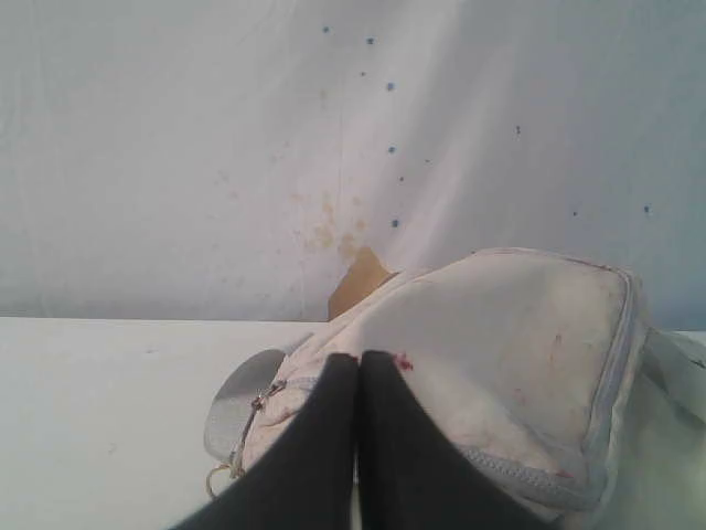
To center the gripper on the bag near <507, 343>, go left or right? right
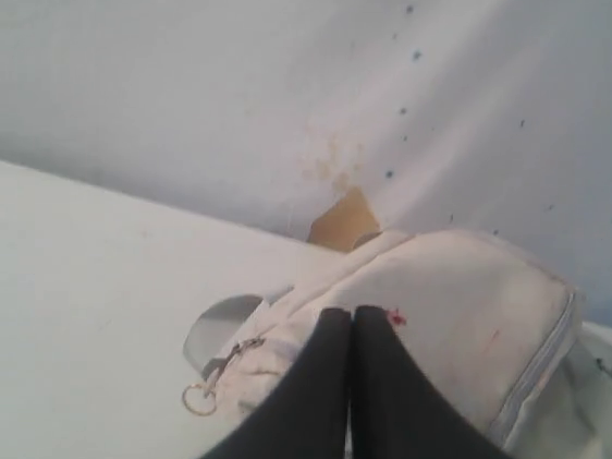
To center the gripper on the bag near <457, 309>, go left or right? right
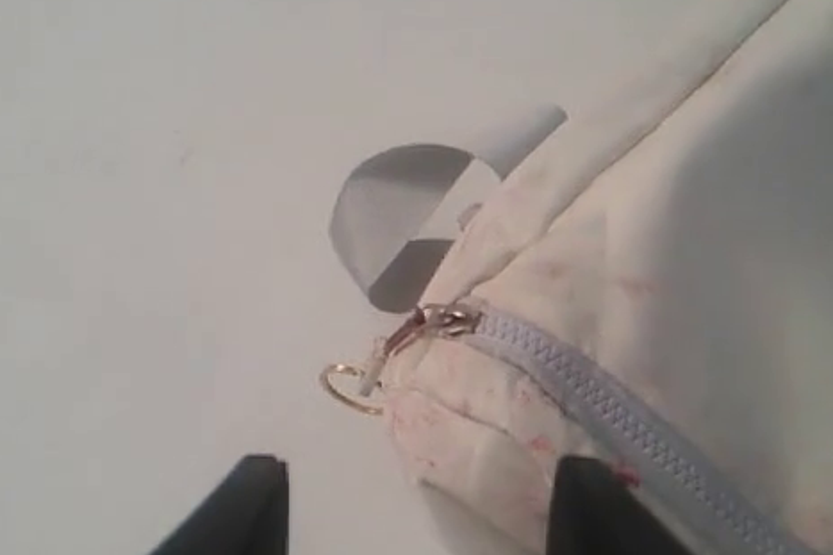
To center the gripper on the bag near <773, 245>, go left or right? right
